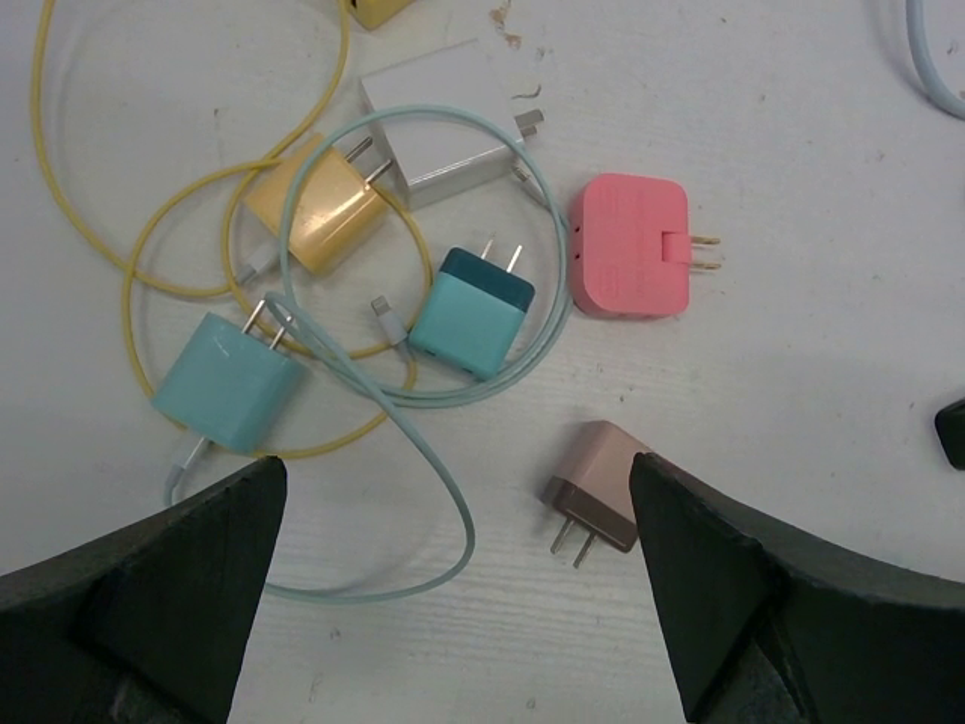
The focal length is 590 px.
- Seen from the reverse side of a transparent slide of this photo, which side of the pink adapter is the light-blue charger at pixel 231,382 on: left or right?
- right
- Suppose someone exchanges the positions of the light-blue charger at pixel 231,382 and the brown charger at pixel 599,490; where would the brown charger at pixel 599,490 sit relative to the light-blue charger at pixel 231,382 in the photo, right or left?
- left
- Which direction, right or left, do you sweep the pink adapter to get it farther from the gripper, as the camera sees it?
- right
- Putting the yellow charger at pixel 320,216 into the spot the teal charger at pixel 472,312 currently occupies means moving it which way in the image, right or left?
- right
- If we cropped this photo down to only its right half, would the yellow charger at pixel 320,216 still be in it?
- no
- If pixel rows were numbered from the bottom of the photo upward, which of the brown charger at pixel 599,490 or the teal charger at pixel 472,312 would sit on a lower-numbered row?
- the brown charger
